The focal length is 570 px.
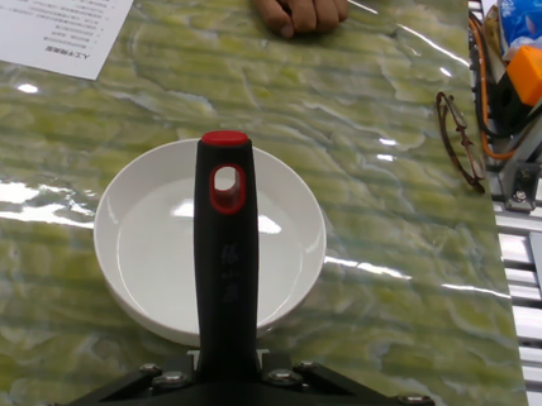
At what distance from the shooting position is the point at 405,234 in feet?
1.884

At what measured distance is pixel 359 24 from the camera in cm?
74.8

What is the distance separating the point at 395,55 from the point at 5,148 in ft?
1.540

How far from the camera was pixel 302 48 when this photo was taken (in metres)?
0.709

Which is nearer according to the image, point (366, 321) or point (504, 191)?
point (366, 321)

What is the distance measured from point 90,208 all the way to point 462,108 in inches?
17.33

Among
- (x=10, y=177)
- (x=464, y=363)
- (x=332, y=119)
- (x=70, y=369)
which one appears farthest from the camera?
(x=332, y=119)

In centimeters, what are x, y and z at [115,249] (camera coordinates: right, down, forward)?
(-12.6, 3.8, 46.0)

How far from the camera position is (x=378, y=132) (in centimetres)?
64.8

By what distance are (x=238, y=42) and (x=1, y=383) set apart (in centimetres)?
46.0

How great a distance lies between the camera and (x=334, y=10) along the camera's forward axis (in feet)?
2.313

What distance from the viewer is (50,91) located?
0.610 m

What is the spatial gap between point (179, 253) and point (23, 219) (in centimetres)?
15.3

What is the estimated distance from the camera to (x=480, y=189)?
61.8 cm

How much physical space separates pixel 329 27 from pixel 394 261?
31.5 centimetres

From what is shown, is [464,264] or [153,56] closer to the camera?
[464,264]

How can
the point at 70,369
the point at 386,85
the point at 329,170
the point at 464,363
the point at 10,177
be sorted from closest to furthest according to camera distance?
the point at 70,369 → the point at 464,363 → the point at 10,177 → the point at 329,170 → the point at 386,85

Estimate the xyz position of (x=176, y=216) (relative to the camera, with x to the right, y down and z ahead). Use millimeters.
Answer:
(-85, 13, 513)

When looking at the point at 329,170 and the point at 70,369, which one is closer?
the point at 70,369

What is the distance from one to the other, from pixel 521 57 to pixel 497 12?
0.395 ft

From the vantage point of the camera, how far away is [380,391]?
0.480 meters

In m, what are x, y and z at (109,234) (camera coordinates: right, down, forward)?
(-0.130, 0.026, 0.455)

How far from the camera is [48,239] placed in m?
0.512
